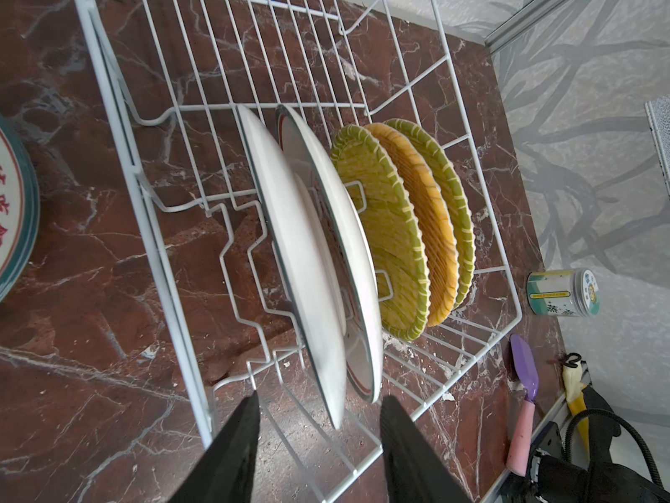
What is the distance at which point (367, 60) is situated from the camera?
41.8cm

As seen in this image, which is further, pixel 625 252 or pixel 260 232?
pixel 625 252

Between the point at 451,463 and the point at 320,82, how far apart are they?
1.671 ft

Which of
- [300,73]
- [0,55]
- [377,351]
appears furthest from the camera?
[300,73]

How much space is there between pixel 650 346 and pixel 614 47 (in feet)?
1.81

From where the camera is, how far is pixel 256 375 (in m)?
0.27

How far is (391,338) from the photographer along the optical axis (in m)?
0.37

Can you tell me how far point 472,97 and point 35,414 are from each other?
2.398 ft

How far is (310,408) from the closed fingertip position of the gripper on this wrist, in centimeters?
22.5

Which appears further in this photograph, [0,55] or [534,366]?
[534,366]

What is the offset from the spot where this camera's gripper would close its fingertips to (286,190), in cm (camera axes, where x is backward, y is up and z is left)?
(-1.8, 7.3, 1.5)

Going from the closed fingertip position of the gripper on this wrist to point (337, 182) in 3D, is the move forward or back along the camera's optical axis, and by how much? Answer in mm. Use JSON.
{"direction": "forward", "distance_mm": 39}

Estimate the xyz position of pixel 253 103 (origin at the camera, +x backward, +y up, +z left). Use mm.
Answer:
(-302, 151, 89)

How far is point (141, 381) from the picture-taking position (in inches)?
8.57

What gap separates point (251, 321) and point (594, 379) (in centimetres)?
82.2

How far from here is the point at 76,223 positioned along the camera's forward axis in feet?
0.68

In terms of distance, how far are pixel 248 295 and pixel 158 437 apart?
126 mm

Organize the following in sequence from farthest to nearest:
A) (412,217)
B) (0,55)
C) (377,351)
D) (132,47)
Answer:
(132,47), (0,55), (412,217), (377,351)

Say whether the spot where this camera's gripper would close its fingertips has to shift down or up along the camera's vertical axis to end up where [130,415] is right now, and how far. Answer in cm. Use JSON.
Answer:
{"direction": "down", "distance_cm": 6.9}

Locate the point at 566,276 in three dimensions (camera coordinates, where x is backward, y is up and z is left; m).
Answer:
(-0.544, -0.042, -0.424)

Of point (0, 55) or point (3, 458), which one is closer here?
point (3, 458)

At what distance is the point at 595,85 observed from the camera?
0.59 meters

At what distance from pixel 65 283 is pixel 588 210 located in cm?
86.6

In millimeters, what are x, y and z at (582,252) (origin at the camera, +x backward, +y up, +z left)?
(-655, -2, -546)

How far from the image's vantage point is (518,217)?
612 mm

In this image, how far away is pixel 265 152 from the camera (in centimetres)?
11.7

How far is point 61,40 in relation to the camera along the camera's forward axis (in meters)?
0.22
